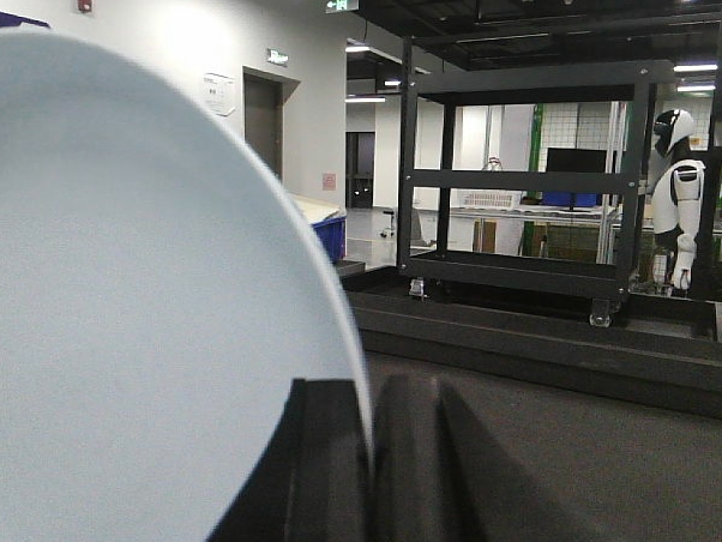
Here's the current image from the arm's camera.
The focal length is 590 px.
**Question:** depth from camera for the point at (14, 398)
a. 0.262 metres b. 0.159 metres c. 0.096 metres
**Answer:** b

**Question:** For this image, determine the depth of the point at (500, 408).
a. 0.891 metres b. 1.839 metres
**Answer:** a

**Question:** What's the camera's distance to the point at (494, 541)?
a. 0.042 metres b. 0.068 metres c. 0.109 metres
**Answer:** b

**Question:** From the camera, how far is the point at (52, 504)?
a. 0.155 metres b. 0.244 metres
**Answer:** a

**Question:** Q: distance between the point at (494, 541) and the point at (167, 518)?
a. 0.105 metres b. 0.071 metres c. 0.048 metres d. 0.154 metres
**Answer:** a

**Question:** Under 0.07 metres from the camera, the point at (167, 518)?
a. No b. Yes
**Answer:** a

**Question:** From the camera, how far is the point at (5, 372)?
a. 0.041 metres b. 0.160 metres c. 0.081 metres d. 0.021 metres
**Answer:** b

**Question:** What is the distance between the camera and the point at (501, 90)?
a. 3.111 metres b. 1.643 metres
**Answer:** b

